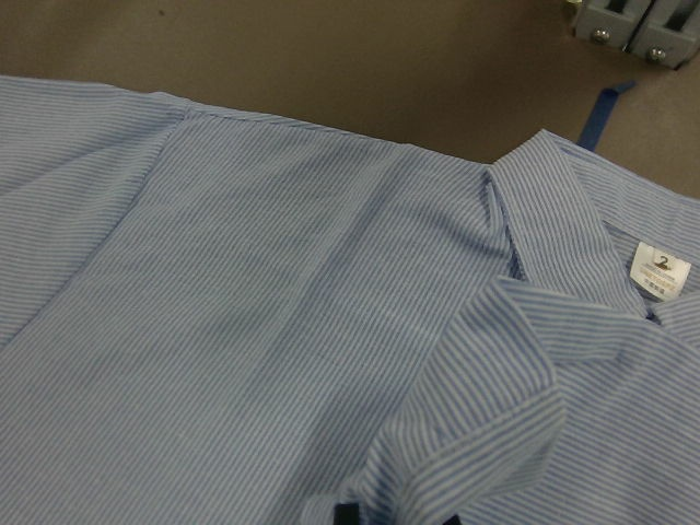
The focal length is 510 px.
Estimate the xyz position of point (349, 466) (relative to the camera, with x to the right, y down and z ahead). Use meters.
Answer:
(-0.001, 0.088, 0.217)

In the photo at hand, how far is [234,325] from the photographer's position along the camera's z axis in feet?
0.797

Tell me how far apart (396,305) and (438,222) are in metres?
0.050

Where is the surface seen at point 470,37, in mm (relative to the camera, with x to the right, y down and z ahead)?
(74, -138, 313)

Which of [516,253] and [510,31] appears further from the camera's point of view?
[510,31]

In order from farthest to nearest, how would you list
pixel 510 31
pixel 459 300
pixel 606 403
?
pixel 510 31
pixel 459 300
pixel 606 403

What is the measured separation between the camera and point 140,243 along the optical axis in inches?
10.39

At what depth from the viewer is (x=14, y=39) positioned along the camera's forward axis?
1.078ft

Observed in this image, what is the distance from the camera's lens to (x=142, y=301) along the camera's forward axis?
0.252 meters

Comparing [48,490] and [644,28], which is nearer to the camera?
[48,490]

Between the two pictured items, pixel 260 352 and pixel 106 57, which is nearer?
pixel 260 352

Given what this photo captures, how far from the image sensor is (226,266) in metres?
0.258

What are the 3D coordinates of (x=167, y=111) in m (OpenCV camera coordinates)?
(-0.108, -0.088, 0.297)

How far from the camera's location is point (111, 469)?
22.1 cm

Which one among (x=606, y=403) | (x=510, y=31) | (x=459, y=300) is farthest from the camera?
(x=510, y=31)

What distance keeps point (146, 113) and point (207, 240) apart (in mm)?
94

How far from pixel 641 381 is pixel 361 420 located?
4.80 inches

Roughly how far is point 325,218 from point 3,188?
18.2cm

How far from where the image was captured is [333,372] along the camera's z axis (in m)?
0.233

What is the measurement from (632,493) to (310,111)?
0.248 m

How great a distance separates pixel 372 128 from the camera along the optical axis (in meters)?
0.290

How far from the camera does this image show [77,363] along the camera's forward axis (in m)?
0.239

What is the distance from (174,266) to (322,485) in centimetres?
12.9
